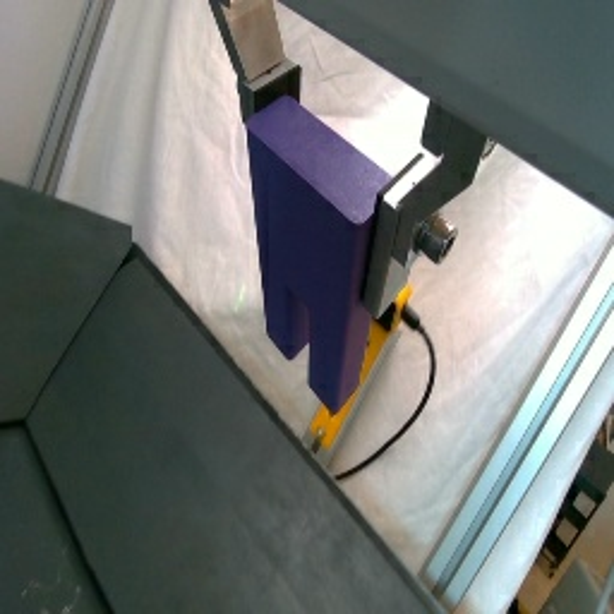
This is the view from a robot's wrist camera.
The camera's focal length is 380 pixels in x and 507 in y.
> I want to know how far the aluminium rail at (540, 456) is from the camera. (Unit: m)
The depth is 0.353 metres.
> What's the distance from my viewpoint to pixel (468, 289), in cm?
About 43.9 centimetres.
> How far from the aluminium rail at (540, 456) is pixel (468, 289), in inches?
Close to 6.0 inches.
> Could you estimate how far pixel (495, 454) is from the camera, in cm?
Maybe 37.1 centimetres.
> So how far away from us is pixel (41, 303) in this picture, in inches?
About 17.4 inches from the camera.
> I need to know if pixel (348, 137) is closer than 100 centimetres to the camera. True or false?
true
